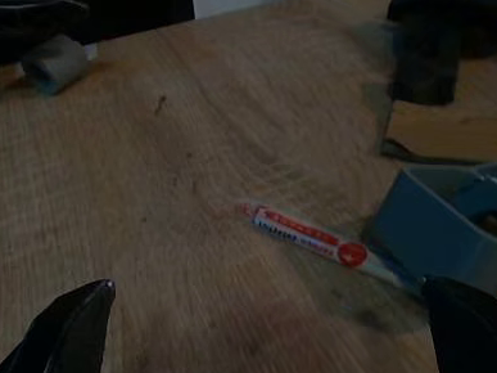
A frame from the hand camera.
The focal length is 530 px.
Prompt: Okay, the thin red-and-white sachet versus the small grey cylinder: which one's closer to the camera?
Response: The thin red-and-white sachet.

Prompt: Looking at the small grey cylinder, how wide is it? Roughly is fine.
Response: ~0.04 m.

